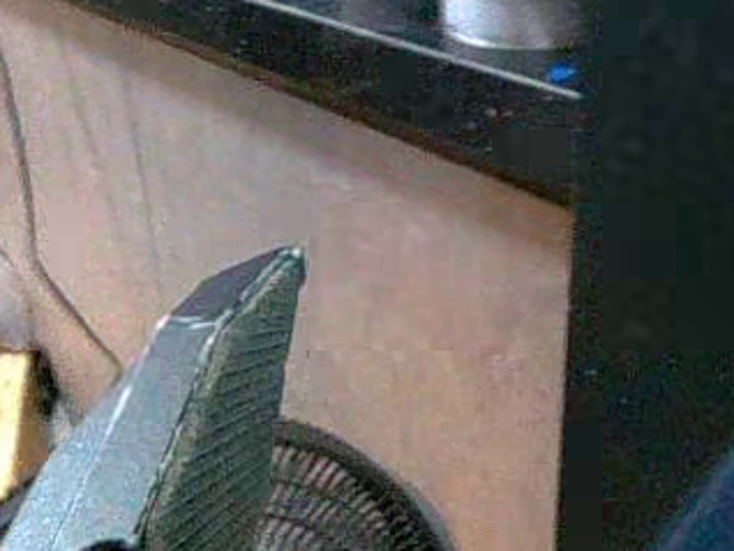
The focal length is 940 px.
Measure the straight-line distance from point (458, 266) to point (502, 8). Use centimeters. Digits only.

13.6

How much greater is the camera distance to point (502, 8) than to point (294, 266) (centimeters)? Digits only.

29.6

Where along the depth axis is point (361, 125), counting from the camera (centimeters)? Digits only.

50.3

